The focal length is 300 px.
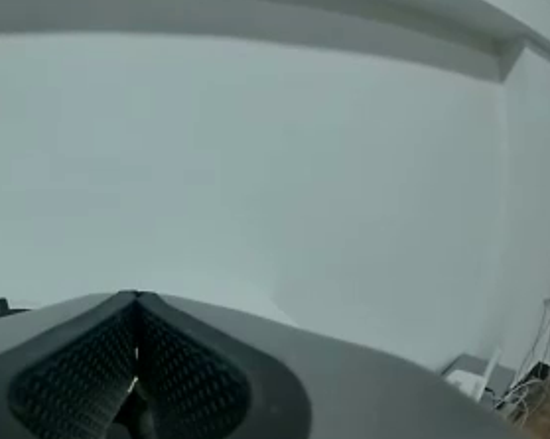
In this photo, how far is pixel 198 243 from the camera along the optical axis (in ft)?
1.99

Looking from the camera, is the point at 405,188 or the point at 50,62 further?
the point at 405,188

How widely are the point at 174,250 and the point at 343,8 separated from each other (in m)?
0.70

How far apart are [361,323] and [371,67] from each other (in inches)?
25.98

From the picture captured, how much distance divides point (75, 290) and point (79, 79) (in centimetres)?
43.4

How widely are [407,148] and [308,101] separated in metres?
0.33

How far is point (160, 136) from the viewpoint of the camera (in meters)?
0.52

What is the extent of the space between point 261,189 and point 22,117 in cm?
51.2

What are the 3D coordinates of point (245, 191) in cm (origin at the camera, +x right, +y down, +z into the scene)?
(-5.9, -5.6, 62.8)

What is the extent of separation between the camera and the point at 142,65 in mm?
474

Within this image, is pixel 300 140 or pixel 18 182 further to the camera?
pixel 300 140

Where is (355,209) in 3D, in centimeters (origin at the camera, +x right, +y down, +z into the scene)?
(19.5, -2.1, 76.9)

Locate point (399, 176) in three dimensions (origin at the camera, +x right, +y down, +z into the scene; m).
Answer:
(0.326, -0.101, 0.814)

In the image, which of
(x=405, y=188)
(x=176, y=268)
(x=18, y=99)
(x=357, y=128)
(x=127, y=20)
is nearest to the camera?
(x=18, y=99)

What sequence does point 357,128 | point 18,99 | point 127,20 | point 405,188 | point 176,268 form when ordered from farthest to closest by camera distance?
point 405,188 > point 357,128 > point 176,268 > point 127,20 > point 18,99

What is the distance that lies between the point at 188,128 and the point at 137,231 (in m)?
0.23

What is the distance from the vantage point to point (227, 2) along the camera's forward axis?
524 mm

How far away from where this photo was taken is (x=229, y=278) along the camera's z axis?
2.167ft

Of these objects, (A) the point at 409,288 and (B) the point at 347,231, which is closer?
(B) the point at 347,231

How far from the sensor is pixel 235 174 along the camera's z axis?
23.97 inches

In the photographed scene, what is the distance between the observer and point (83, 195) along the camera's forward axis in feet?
1.57

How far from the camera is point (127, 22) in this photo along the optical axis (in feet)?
1.44

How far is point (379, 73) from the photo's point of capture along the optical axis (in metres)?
0.73
